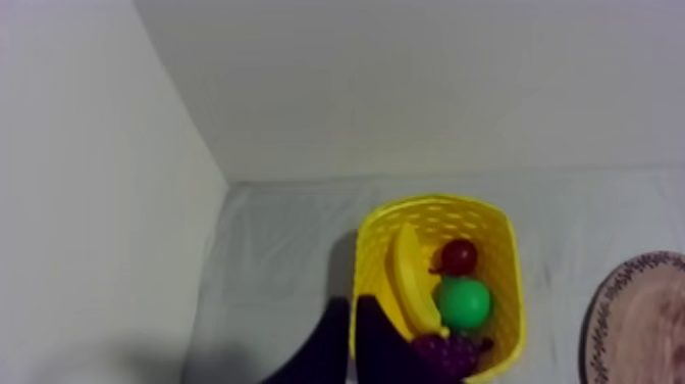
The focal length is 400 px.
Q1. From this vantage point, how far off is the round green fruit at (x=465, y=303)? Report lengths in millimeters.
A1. 440

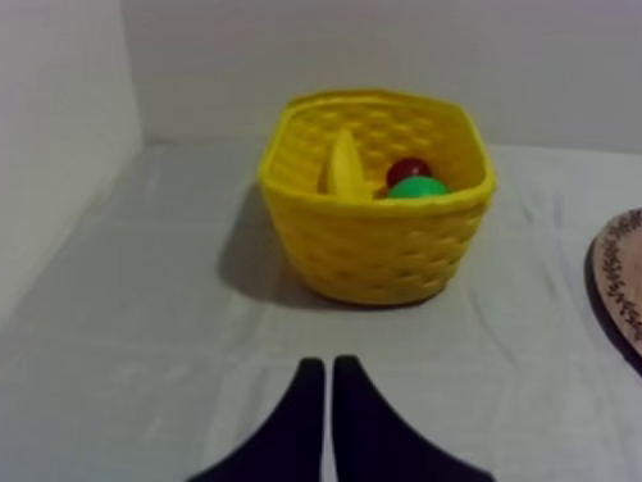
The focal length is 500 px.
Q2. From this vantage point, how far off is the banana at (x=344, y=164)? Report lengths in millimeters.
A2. 516

